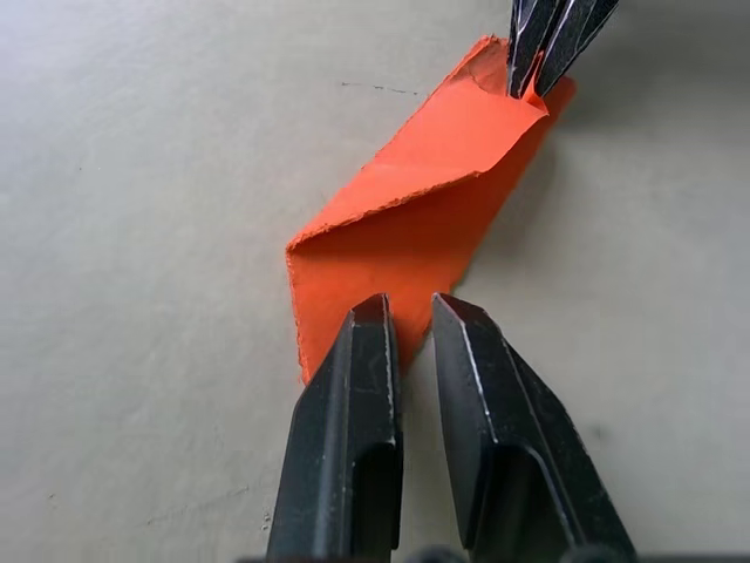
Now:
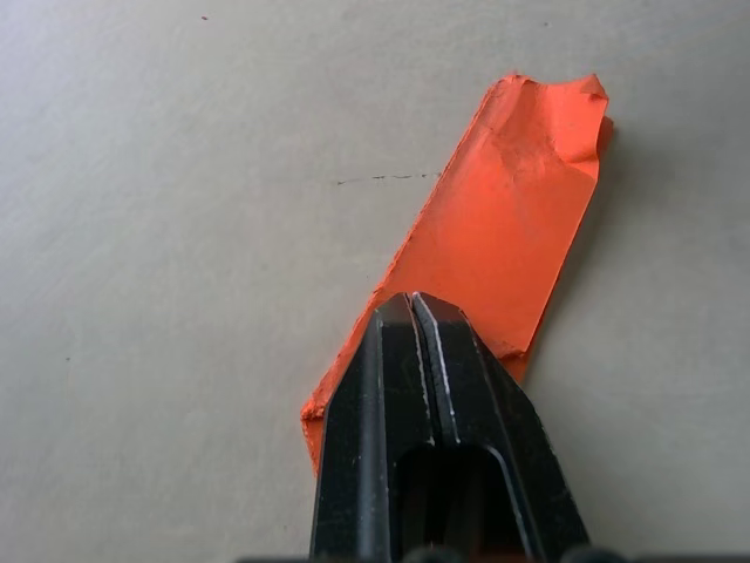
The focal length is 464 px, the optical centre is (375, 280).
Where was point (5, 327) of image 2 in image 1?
[28, 132]
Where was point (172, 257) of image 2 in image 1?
[188, 109]
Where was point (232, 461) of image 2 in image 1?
[212, 267]
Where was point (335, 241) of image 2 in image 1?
[332, 125]
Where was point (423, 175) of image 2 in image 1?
[415, 93]
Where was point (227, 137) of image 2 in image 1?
[254, 28]
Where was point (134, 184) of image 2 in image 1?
[163, 46]
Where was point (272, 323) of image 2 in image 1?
[266, 174]
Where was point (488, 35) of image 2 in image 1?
out of view
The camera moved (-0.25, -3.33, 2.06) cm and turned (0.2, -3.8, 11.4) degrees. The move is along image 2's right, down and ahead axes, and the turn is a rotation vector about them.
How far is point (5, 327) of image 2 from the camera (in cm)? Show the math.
Same point in image 1: (28, 132)
Lens distortion: small
Without the rotation = (28, 132) rotated by (-0.2, 3.8, -11.4) degrees = (53, 206)
Shift in y = 206 - 327 = -121 px
Pixels from centre = 206 - 280 = -74 px
Depth = (focal length * move down - pixels from centre * move ahead) / shift = (464 * (-3.33) - (-74) * 2.06) / (-121) = (-1545.12 - (-152.44)) / (-121) = -1392.68 / (-121) = 11.5 cm
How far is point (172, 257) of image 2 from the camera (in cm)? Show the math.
Same point in image 1: (188, 109)
Lens distortion: small
Without the rotation = (188, 109) rotated by (-0.2, 3.8, -11.4) degrees = (194, 151)
Shift in y = 151 - 257 = -106 px
Pixels from centre = 151 - 280 = -129 px
Depth = (focal length * move down - pixels from centre * move ahead) / shift = (464 * (-3.33) - (-129) * 2.06) / (-106) = (-1545.12 - (-265.74)) / (-106) = -1279.38 / (-106) = 12.1 cm
